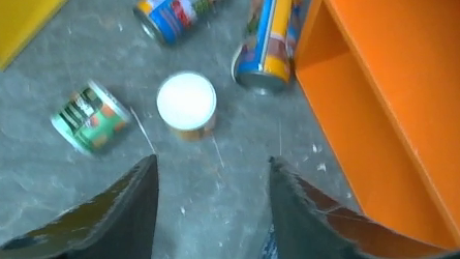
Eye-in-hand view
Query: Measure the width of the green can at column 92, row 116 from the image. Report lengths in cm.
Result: The green can at column 92, row 116: about 7 cm.
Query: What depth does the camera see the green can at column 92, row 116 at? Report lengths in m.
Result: It's roughly 0.46 m from the lens.
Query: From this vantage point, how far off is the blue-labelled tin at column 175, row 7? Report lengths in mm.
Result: 502 mm from the camera.
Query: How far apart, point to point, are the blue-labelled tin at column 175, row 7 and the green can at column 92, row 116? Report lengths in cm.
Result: Roughly 17 cm in a straight line.
